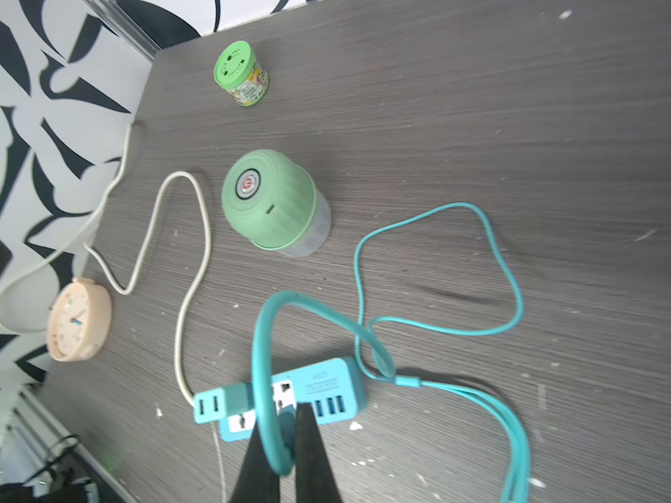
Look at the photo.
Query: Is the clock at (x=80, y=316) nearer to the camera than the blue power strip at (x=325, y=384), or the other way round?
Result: the blue power strip
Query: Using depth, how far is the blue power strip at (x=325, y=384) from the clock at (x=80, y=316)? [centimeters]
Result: 45.8 cm
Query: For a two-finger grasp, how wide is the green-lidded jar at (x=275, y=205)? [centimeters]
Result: 8.0 cm
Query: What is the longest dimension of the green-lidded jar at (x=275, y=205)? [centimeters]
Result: 11.9 cm
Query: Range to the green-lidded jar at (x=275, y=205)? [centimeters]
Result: 25.7 cm
